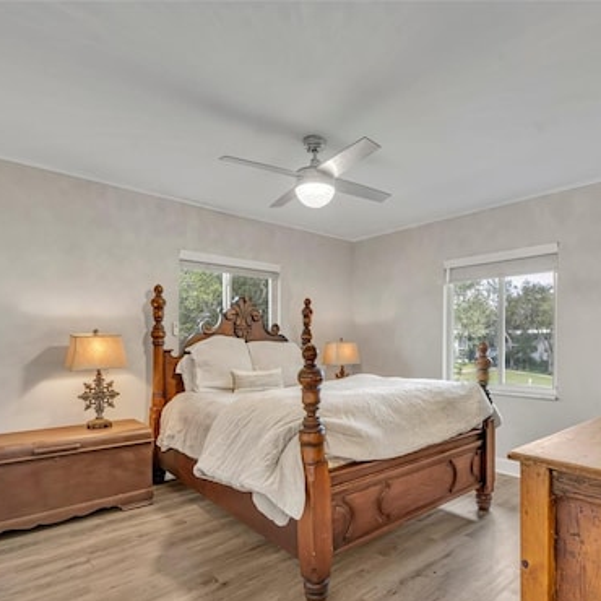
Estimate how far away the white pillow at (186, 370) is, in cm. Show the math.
Edge pixels: (185, 354), (188, 391)
True span ≈ 32.6 cm
Span in the image = √((188 − 185)² + (391 − 354)²) = 37 px
Focal length ≈ 440 px
Distance = focal length × true span / span in the image = 440 × 32.6 / 37 = 387.7 cm
